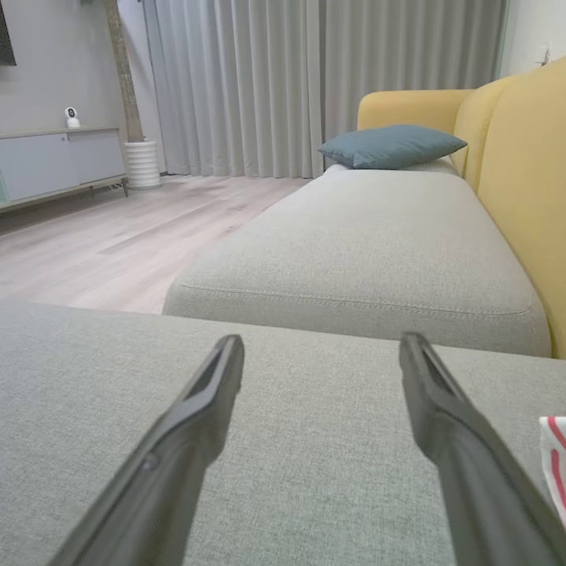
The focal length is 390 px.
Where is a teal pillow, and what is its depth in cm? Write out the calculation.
Pixel: (400, 146)
Opposite edges: (329, 157), (456, 138)
Span in the image = √((456 − 329)² + (157 − 138)²) = 128 px
Actual span ≈ 51.9 cm
Distance = focal length × actual span ÷ span in the image = 390 × 51.9 ÷ 128 = 158.1 cm
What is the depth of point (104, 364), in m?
0.309
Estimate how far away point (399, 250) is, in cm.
59.0
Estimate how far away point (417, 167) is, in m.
1.567
